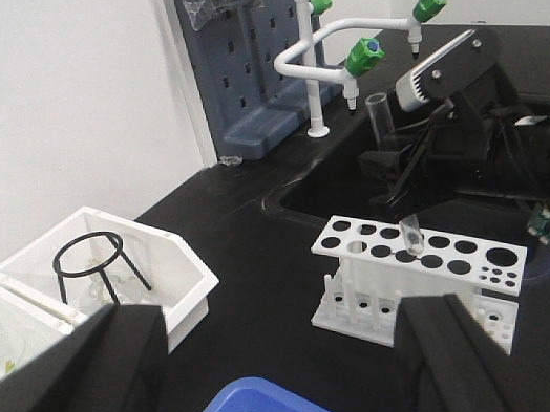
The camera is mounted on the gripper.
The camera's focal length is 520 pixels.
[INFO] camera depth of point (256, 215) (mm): 850
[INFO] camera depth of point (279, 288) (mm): 699
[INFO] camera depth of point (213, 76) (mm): 944
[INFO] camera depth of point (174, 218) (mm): 885
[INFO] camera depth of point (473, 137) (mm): 369
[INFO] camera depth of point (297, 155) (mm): 990
